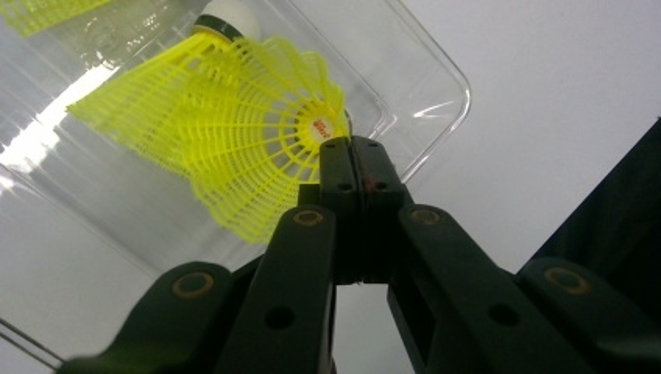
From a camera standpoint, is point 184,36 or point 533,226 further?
point 533,226

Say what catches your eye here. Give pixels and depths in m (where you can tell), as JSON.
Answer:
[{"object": "tray floor", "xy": [421, 78], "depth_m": 0.189}, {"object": "yellow shuttlecock", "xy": [226, 133]}]

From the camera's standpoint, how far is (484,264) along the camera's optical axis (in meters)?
0.065

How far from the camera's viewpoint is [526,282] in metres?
0.063

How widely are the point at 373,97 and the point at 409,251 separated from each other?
128 mm

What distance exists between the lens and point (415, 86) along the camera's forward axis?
189 mm

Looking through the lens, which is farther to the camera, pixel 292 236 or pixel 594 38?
pixel 594 38

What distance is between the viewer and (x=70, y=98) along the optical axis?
0.522ft

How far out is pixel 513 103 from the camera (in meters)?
0.202

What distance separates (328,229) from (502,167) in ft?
0.555

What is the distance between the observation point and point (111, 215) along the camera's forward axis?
170mm

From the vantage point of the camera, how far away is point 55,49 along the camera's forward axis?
0.155 metres

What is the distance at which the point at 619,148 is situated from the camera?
220 mm

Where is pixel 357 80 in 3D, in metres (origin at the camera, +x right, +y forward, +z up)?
(0.015, 0.183, 0.058)

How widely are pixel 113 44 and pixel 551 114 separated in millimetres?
245

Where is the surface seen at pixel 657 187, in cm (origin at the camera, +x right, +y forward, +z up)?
(26.1, 26.9, 0.0)

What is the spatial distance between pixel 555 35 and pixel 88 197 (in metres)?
0.274

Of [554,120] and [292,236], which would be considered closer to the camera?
[292,236]
